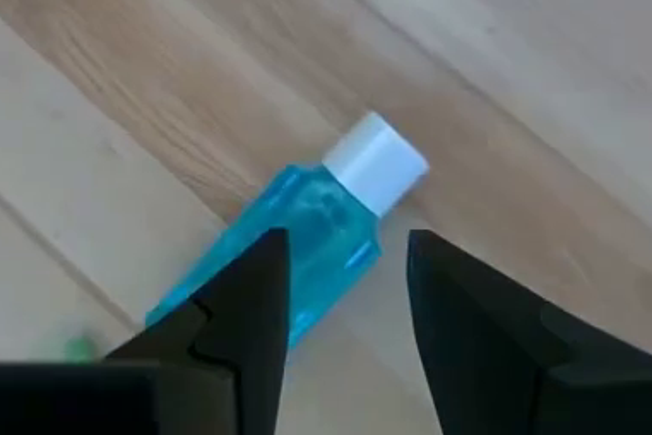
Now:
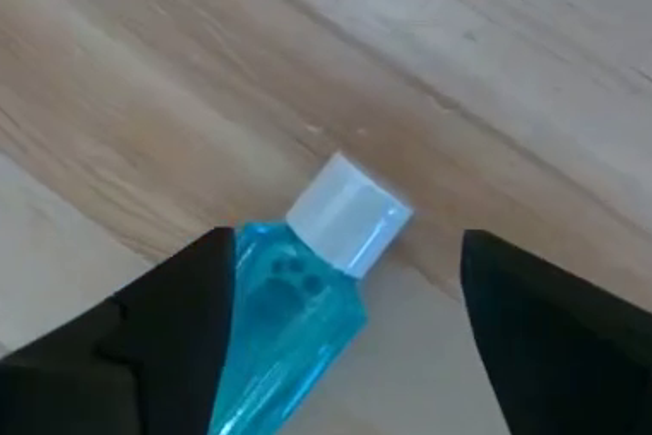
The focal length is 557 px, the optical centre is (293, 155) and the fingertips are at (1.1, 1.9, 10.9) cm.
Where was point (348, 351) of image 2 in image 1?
[366, 278]
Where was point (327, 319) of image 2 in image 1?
[350, 247]
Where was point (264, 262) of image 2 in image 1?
[302, 194]
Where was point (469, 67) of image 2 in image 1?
[486, 56]
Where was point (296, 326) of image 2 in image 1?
[325, 249]
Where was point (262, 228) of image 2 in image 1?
[302, 168]
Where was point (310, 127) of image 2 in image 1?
[347, 92]
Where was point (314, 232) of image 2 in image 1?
[346, 174]
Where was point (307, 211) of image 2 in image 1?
[340, 154]
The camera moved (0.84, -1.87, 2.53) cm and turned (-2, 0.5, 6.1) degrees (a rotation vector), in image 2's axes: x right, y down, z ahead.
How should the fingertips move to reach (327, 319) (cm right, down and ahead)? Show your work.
In image 1: (350, 247)
Lens distortion: small
Without the rotation = (350, 247) rotated by (2, -0.5, -6.1) degrees = (353, 221)
Parallax in y = 221 − 319 = -98 px
Pixels from centre = 221 − 155 = 66 px
Depth = (focal length × move down − pixels from centre × move ahead) / parallax = (557 × (-1.87) − 66 × 2.53) / (-98) = (-1041.59 − 166.98) / (-98) = -1208.57 / (-98) = 12.3 cm
Right of the camera = (x − centre x) × depth / focal length = (327 − 293) × 12.3 / 557 = 0.8 cm
Down from the camera = (y − centre y) × depth / focal length = (319 − 155) × 12.3 / 557 = 3.6 cm
From the fingertips = (right, down, depth) − fingertips = (0.8, 3.6, 12.3) − (1.1, 1.9, 10.9) = (-0.3, 1.7, 1.4) cm
Would closing now pinch that exact spot? no
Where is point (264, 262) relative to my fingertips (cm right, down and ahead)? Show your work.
In image 1: (302, 194)
Lens distortion: small
Without the rotation = (302, 194) rotated by (2, -0.5, -6.1) degrees = (300, 174)
Parallax in y = 174 − 262 = -88 px
Pixels from centre = 174 − 155 = 19 px
Depth = (focal length × move down − pixels from centre × move ahead) / parallax = (557 × (-1.87) − 19 × 2.53) / (-88) = (-1041.59 − 48.07) / (-88) = -1089.66 / (-88) = 12.4 cm
Right of the camera = (x − centre x) × depth / focal length = (264 − 293) × 12.4 / 557 = -0.6 cm
Down from the camera = (y − centre y) × depth / focal length = (262 − 155) × 12.4 / 557 = 2.4 cm
From the fingertips = (right, down, depth) − fingertips = (-0.6, 2.4, 12.4) − (1.1, 1.9, 10.9) = (-1.7, 0.5, 1.5) cm
Would closing now pinch that exact spot? maybe
